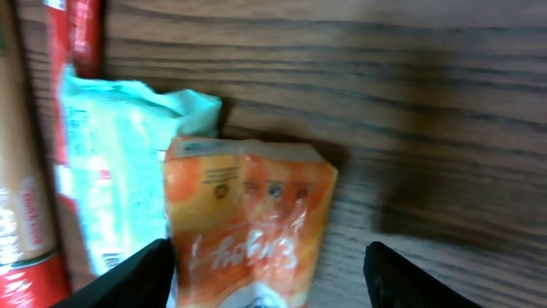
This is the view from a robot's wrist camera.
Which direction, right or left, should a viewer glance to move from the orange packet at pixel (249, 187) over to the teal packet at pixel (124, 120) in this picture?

left

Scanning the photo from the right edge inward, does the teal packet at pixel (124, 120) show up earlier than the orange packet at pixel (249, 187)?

no

